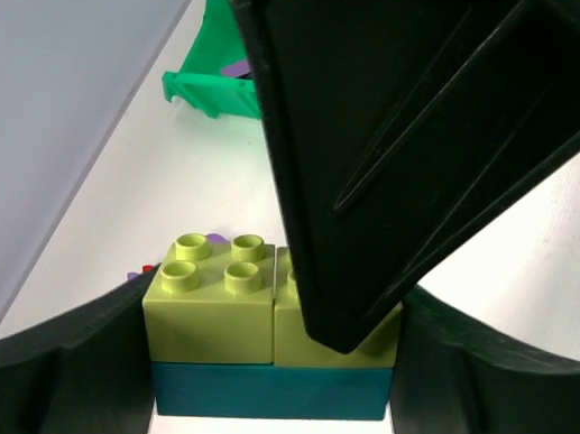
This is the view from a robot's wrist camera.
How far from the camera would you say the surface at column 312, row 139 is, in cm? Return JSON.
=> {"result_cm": 7.9}
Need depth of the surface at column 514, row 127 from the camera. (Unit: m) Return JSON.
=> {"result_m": 0.076}
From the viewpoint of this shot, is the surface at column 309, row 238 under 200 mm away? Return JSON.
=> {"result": true}
